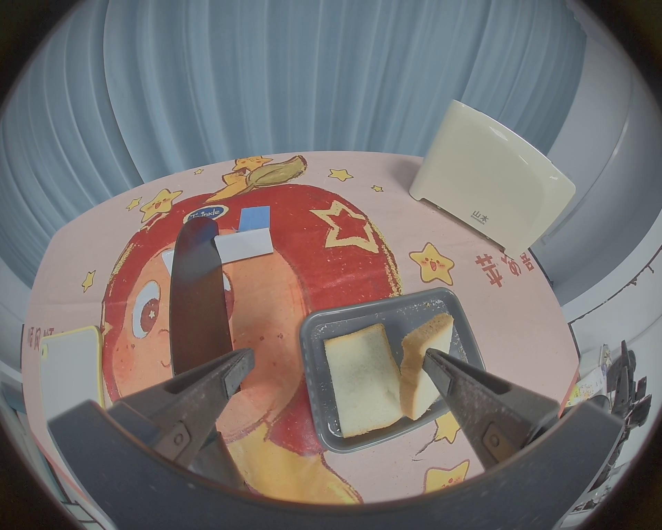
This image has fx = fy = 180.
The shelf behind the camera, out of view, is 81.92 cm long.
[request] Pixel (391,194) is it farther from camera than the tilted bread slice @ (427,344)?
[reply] Yes.
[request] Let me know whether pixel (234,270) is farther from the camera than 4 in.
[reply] Yes.
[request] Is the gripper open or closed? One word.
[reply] Open
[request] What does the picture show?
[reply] A robot gripper reaches over a table with a cartoon-printed cloth, where two slices of bread sit in a grey tray near a cream toaster.
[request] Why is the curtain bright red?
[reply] It isn't; the curtain is blue-grey.
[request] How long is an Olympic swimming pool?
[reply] 50 metres
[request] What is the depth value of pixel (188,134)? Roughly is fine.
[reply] Approx. 21 in.
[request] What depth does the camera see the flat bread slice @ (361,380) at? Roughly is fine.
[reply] Approx. 5 in.
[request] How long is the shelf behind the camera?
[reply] The shelf is 81.92 cm long.
